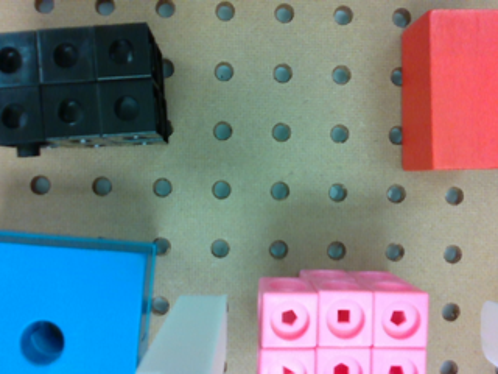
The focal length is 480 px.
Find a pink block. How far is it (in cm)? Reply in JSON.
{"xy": [288, 299], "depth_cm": 16.6}
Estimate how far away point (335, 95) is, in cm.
20.7
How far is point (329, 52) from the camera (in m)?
0.207
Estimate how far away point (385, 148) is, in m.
0.208
